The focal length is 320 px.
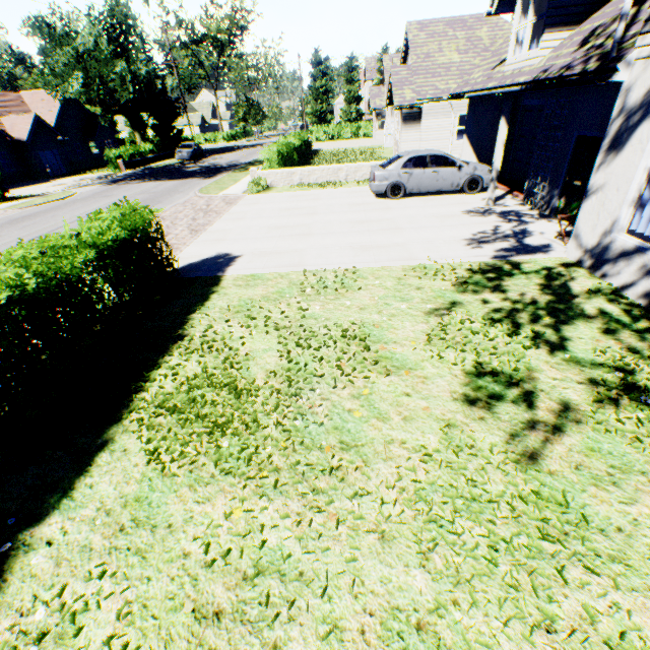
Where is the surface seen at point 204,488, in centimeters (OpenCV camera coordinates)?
(-125, 170, 339)

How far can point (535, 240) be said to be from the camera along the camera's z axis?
840 cm

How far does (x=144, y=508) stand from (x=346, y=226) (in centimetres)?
930

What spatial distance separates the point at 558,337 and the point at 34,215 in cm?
2218

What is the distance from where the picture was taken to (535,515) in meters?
2.86

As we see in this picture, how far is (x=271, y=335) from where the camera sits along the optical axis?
18.6 feet

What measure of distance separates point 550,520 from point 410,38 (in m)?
27.6

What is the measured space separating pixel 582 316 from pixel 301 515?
17.9 ft

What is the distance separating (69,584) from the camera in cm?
275

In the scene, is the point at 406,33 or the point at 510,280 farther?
the point at 406,33

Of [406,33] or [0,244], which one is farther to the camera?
[406,33]

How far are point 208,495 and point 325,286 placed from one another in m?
4.64

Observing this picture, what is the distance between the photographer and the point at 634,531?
276 centimetres

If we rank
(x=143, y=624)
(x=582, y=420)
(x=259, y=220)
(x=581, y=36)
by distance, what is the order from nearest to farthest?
(x=143, y=624) < (x=582, y=420) < (x=581, y=36) < (x=259, y=220)

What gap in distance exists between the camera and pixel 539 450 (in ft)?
11.3

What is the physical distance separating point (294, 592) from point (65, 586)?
1.94m

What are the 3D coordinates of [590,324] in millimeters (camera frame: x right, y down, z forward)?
(4277, -8, 5234)

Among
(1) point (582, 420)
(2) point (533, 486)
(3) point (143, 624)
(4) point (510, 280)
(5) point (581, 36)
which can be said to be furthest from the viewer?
(5) point (581, 36)

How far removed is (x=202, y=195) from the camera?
56.3 feet

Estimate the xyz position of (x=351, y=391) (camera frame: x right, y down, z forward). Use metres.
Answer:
(0.36, 0.90, 4.39)

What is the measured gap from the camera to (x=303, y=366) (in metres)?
4.92

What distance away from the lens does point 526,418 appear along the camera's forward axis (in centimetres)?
380

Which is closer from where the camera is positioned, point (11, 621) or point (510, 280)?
point (11, 621)
